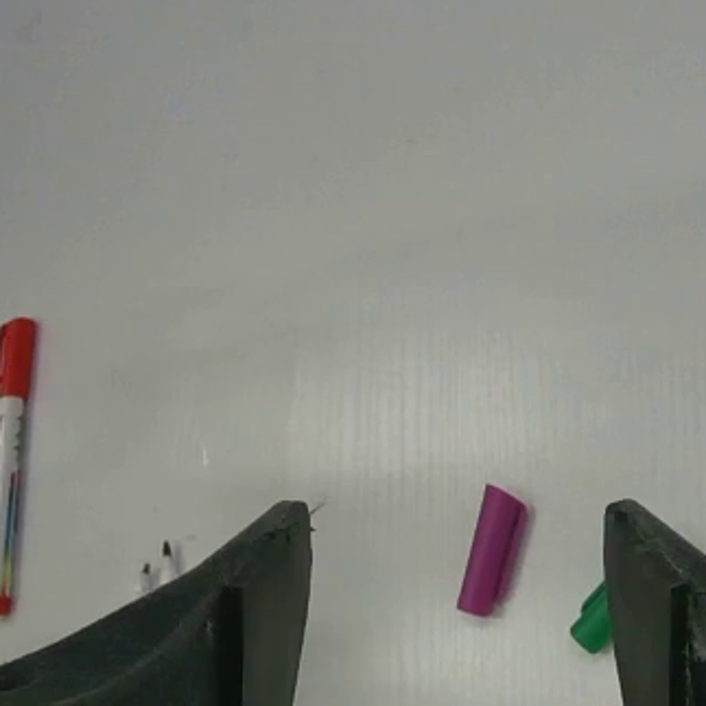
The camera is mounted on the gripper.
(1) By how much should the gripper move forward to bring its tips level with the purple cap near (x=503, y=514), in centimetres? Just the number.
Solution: 7.1
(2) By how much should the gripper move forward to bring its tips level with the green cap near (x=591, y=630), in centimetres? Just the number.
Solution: 3.2
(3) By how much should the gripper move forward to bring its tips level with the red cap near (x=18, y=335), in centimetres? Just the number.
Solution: 20.7
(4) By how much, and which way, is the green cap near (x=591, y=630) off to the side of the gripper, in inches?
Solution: 1.6 to the right
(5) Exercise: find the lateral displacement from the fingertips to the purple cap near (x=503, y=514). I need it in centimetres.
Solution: 1.4 to the right
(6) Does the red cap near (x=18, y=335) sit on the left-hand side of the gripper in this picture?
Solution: Yes
